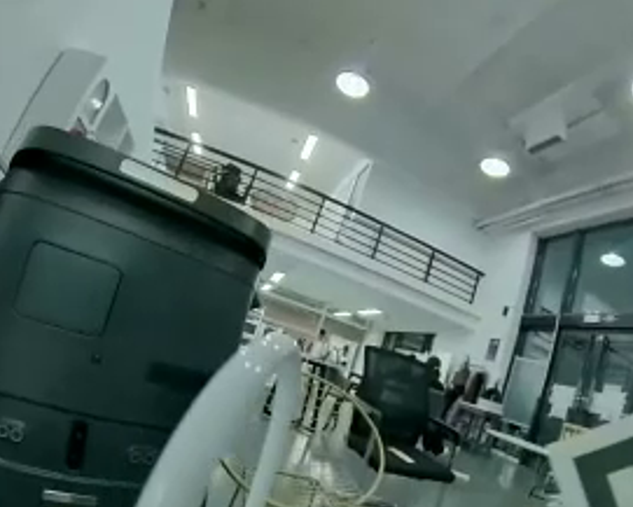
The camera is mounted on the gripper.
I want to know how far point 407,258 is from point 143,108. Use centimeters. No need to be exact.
about 494cm
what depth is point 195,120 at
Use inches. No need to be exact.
about 234in
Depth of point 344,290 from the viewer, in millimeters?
about 6271mm
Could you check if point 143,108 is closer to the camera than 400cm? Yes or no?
yes
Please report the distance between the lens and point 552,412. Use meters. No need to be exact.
about 4.16m
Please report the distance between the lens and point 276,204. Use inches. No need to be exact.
about 239in
